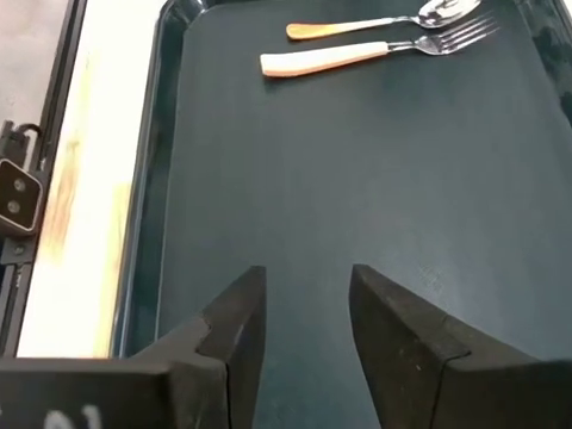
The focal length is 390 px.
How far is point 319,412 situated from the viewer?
0.233 meters

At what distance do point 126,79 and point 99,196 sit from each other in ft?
0.406

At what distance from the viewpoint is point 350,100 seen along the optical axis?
0.330 m

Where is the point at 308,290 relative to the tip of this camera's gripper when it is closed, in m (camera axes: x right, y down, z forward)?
(0.008, 0.032, 0.156)

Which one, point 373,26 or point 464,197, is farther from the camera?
point 373,26

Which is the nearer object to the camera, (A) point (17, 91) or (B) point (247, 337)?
(B) point (247, 337)

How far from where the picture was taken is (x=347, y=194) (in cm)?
29.3

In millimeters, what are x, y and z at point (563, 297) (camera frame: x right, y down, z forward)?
(179, 54, 254)

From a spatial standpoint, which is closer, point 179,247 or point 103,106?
point 179,247

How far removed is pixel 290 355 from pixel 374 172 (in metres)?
0.149

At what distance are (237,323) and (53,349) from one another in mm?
251

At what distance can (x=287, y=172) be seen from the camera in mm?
305

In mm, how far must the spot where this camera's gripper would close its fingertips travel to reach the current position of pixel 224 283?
171

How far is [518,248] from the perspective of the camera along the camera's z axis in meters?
0.269

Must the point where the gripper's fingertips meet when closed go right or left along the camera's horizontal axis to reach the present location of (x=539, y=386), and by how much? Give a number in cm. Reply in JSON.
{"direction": "right", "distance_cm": 2.0}

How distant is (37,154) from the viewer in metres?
0.324

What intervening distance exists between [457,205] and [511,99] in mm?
112

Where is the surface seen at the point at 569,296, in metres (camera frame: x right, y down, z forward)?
(0.183, 0.053, 0.254)

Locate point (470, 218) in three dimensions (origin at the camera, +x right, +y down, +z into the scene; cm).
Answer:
(13.1, 0.3, 28.0)

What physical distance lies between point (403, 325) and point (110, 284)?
253 mm

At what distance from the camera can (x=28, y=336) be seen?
0.261 metres

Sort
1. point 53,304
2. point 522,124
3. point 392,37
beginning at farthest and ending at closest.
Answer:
point 392,37
point 522,124
point 53,304

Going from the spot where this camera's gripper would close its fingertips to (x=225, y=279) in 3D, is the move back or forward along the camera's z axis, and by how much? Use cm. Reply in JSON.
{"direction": "forward", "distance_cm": 16.2}

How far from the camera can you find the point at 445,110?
320 mm

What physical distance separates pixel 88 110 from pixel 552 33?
41.0 cm

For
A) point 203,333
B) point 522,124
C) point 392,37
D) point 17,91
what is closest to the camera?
point 203,333

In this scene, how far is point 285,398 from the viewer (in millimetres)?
238
